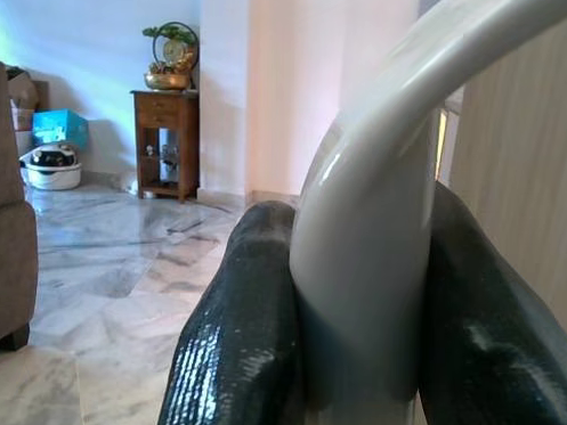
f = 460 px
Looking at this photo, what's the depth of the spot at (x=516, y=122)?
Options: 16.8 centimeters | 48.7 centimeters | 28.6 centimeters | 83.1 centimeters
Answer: 83.1 centimeters
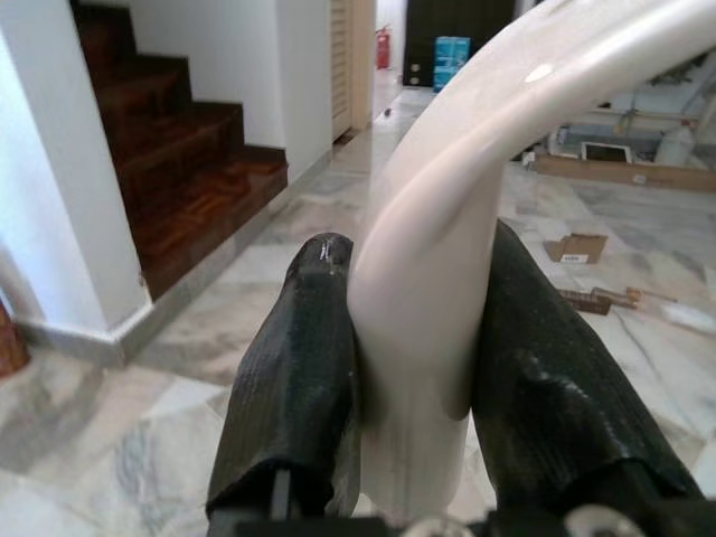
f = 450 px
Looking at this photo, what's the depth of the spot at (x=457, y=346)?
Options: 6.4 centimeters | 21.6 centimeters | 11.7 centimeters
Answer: 6.4 centimeters
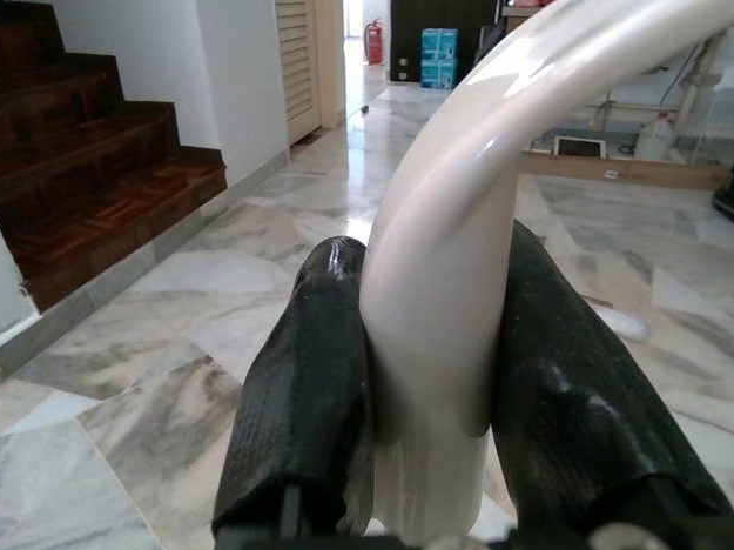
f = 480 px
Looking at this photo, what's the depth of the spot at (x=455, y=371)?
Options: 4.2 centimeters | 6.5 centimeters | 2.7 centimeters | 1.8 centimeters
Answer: 6.5 centimeters
